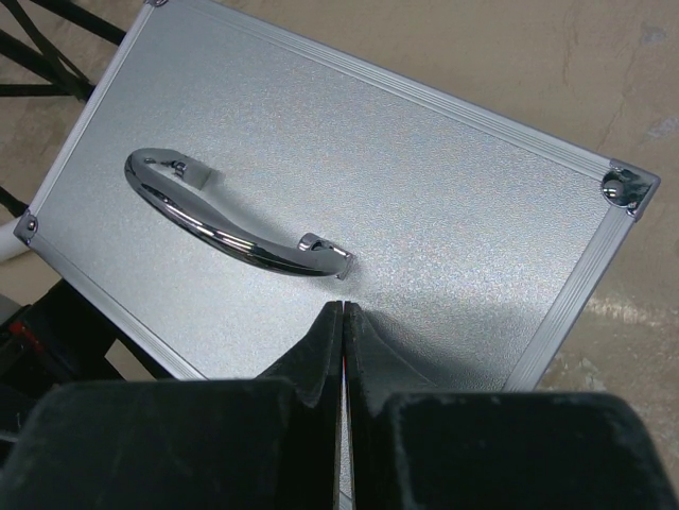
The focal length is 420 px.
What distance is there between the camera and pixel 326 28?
366 mm

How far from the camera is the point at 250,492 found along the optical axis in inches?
1.16

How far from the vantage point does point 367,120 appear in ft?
0.539

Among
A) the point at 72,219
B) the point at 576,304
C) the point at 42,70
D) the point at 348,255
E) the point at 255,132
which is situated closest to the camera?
the point at 576,304

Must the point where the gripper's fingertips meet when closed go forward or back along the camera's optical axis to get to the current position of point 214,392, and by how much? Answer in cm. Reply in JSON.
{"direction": "back", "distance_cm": 11.6}

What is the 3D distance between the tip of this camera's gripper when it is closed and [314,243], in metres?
0.029

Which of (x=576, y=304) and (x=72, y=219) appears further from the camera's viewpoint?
(x=72, y=219)

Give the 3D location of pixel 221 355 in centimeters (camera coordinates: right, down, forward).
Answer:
(-5.2, 3.9, 17.2)

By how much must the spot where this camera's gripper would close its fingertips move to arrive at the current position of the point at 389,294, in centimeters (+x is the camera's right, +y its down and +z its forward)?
(1.7, -0.6, 0.4)

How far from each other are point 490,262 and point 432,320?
2.8cm

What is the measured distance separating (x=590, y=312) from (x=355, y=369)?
0.799 ft

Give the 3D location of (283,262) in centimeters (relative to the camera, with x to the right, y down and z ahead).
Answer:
(-2.1, 0.0, 13.5)

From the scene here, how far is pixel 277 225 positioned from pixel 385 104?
2.53 inches

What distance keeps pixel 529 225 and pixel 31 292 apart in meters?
0.486

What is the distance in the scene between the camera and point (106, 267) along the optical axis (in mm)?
195

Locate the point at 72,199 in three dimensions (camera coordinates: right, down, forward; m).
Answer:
(-0.137, -0.031, 0.205)

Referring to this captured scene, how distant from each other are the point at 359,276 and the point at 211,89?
110 mm

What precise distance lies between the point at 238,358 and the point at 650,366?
0.822 ft

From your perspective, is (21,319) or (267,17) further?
(267,17)

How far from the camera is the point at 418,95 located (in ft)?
0.524

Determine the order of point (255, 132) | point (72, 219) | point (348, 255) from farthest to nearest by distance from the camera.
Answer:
point (72, 219), point (255, 132), point (348, 255)

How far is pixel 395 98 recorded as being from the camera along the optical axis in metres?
0.162

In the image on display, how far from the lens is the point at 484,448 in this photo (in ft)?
0.100

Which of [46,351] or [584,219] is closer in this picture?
[584,219]

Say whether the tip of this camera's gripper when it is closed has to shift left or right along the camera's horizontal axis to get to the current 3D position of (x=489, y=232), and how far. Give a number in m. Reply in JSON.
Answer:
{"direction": "right", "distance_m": 0.051}

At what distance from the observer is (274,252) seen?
13.4cm

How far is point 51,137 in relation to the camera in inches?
17.89
